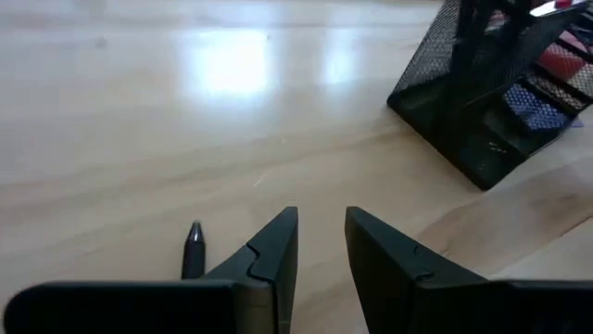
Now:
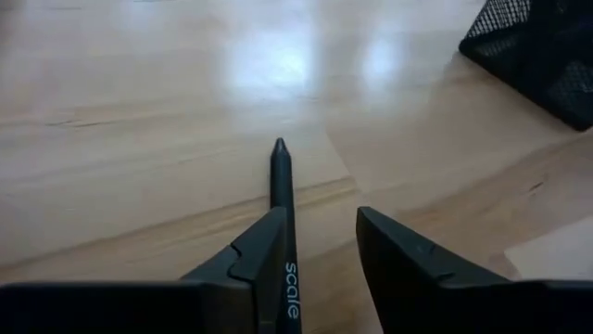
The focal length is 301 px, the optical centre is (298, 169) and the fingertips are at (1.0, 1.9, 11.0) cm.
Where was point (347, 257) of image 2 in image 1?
out of view
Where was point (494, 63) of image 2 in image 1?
[417, 119]
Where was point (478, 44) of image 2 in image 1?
[404, 97]
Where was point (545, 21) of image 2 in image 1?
[461, 74]
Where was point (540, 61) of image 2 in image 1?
[455, 119]
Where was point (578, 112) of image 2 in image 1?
[485, 173]
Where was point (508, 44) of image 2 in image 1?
[430, 97]
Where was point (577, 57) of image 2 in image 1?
[487, 111]
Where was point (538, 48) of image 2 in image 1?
[454, 106]
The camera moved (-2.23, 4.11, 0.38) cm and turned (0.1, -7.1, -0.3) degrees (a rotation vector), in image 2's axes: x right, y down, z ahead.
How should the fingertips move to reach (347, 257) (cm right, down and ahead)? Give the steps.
Same point in image 1: out of view, so can't triangulate
Depth by eye ≈ 12.2 cm
Right of the camera = (x - centre x) * depth / focal length = (347 - 298) * 12.2 / 301 = 2.0 cm
Down from the camera = (y - centre y) * depth / focal length = (257 - 169) * 12.2 / 301 = 3.6 cm
Offset = (right, down, depth) - fingertips = (2.0, 3.6, 12.2) - (1.0, 1.9, 11.0) = (1.0, 1.7, 1.2) cm
Between the fingers? no
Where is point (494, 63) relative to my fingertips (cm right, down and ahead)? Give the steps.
Same point in image 1: (417, 119)
Lens distortion: small
Corrected for the turn = (417, 119) rotated by (-0.1, 7.1, 0.3) degrees = (463, 117)
Shift in y = 117 - 63 = 54 px
Pixels from centre = 117 - 169 = -52 px
Depth = (focal length * move down - pixels from centre * move ahead) / shift = (301 * 4.11 - (-52) * 0.38) / 54 = (1237.11 - (-19.76)) / 54 = 1256.87 / 54 = 23.3 cm
Right of the camera ≈ 15.4 cm
Down from the camera ≈ -8.3 cm
Offset = (right, down, depth) - fingertips = (15.4, -8.3, 23.3) - (1.0, 1.9, 11.0) = (14.4, -10.2, 12.3) cm
Between the fingers? no
